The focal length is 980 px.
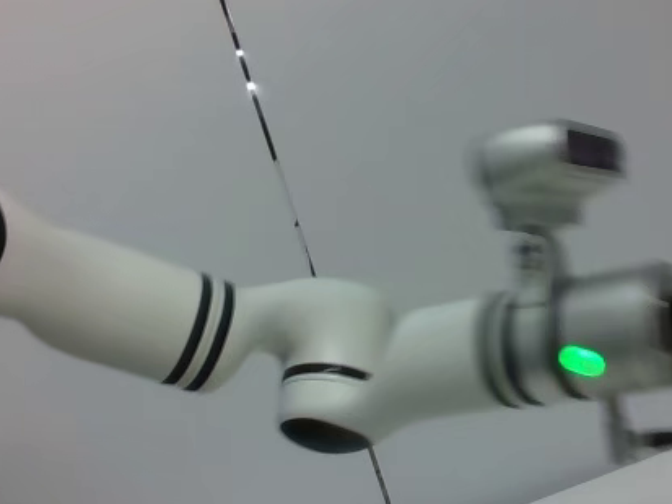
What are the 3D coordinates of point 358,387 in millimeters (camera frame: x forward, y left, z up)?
(521, -12, -72)

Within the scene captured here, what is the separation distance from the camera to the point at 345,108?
0.869 m

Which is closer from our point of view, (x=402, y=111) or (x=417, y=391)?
(x=417, y=391)

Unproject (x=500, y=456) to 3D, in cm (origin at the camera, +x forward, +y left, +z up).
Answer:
(87.9, -14.8, -18.5)

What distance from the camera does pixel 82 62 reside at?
85.2 cm

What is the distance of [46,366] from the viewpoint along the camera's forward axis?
845mm

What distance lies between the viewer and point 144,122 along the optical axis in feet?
2.806

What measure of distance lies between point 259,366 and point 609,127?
1.246 ft

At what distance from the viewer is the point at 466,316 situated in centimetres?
50.5

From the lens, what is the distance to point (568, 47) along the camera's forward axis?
881 millimetres

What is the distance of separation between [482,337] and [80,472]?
0.472 metres

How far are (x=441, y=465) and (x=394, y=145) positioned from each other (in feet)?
0.951

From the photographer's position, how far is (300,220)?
0.866 m

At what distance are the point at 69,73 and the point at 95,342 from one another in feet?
1.339

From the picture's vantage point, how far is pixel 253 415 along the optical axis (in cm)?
86.0

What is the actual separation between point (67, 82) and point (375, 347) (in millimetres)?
450

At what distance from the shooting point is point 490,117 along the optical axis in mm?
877

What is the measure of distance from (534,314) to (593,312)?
0.098 ft

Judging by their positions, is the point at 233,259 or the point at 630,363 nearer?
the point at 630,363

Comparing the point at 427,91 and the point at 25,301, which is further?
the point at 427,91

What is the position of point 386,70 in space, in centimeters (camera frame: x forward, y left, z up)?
(87.2, -4.5, 15.9)
